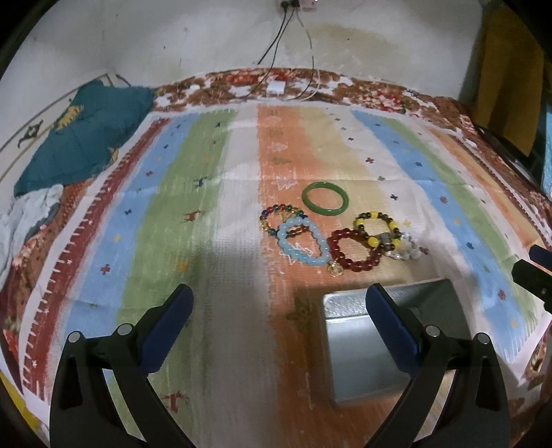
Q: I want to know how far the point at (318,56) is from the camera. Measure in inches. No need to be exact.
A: 30 inches.
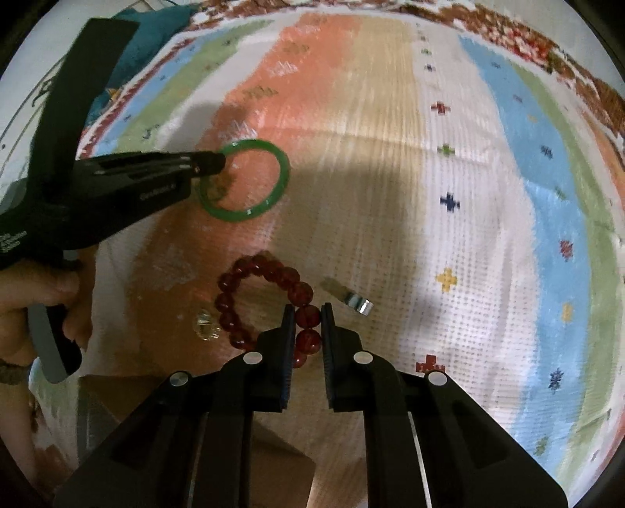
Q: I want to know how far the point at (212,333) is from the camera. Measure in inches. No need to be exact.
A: 6 inches.
